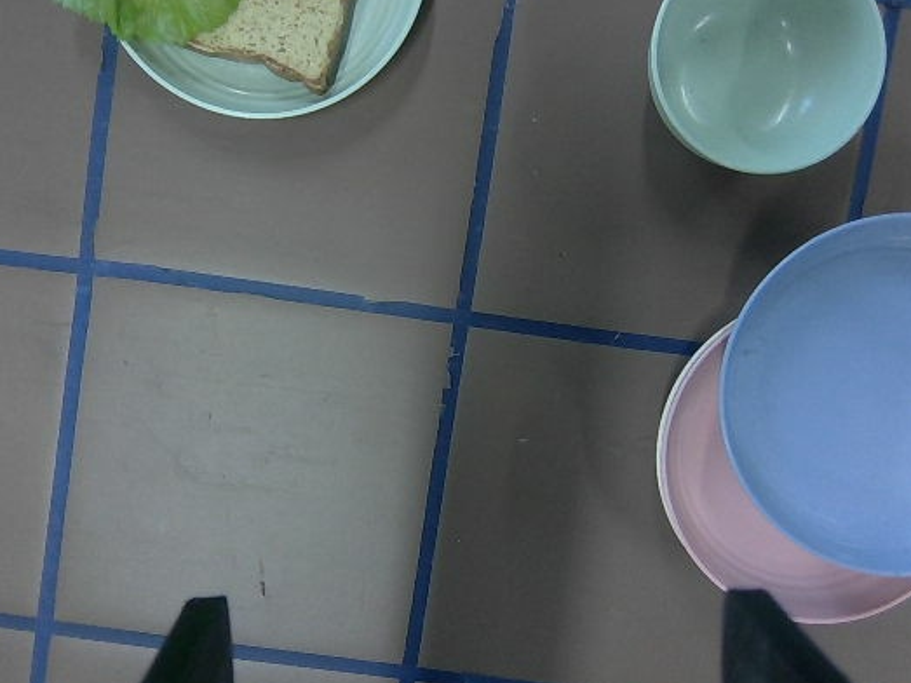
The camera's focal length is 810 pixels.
Compute the distance between the fingertips and the pink plate at [728, 509].
A. 49 mm
B. 205 mm
C. 421 mm
D. 100 mm
Answer:
C
